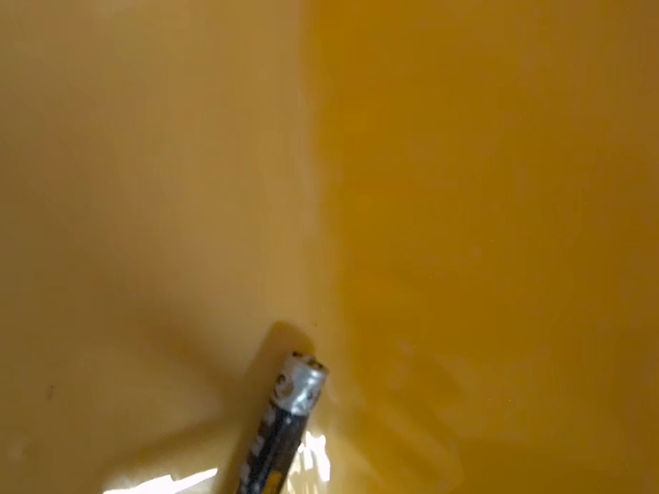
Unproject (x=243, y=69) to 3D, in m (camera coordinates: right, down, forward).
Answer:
(-0.016, -0.030, 0.087)

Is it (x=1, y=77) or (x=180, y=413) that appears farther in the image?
(x=180, y=413)

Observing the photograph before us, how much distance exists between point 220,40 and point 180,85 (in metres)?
0.010

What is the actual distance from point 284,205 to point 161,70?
3.2 centimetres

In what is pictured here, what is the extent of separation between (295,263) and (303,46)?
0.126 ft

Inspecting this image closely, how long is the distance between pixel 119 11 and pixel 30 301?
0.165 feet

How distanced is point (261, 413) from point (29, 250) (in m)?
0.056

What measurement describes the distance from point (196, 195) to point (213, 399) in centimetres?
4.0

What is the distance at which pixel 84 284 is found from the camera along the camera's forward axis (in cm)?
8.1

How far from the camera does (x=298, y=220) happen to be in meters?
0.096

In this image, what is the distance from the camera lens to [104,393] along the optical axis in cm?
8.5

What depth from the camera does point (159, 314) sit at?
0.088m

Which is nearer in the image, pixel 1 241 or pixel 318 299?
pixel 1 241

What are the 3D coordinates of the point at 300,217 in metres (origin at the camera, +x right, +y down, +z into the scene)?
(-0.007, -0.005, 0.096)

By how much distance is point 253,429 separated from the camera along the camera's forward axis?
4.00 inches

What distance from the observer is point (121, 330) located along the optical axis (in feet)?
0.278

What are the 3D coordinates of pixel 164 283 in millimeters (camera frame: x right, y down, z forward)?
(-32, 7, 87)

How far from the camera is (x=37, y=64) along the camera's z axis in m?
0.073

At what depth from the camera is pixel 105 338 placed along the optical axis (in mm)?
84

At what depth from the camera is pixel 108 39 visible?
0.253ft
